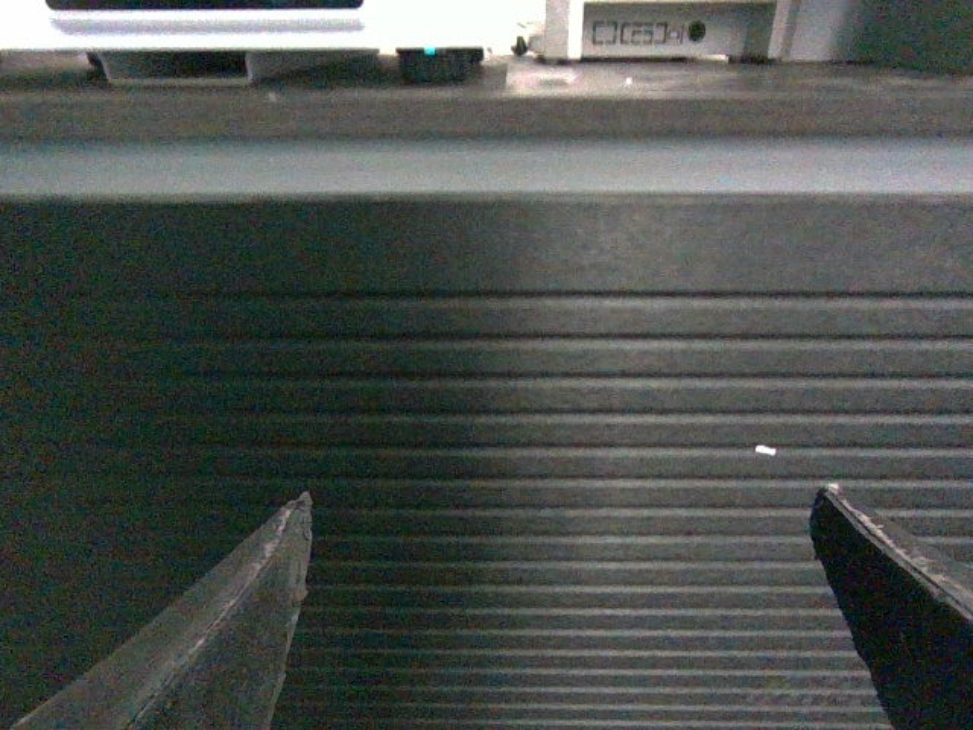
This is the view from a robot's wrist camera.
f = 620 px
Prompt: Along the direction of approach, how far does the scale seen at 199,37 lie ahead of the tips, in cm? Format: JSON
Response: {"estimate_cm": 23.3}

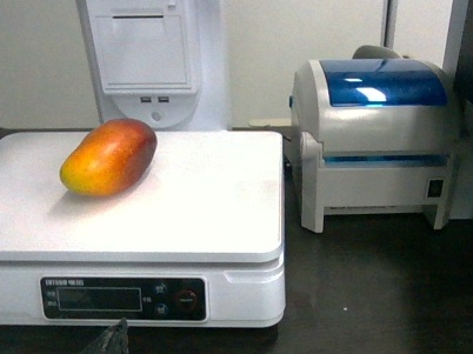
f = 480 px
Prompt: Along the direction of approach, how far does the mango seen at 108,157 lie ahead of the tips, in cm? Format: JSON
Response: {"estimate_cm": 31.7}

